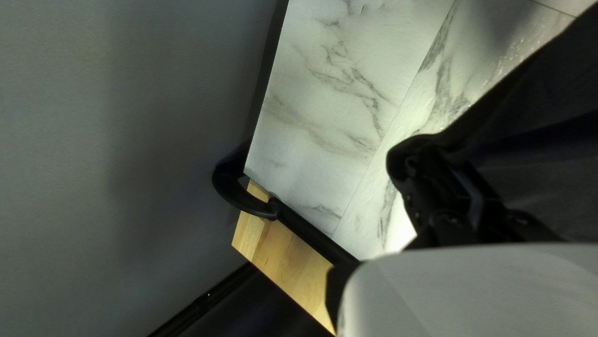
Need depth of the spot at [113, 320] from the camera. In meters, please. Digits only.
0.501
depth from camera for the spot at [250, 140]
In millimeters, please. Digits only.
470
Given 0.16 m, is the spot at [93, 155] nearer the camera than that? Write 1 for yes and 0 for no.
0
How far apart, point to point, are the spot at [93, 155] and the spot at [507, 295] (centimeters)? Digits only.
34.2
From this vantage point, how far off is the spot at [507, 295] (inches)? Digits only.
2.6
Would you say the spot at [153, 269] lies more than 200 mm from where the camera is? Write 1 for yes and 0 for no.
1
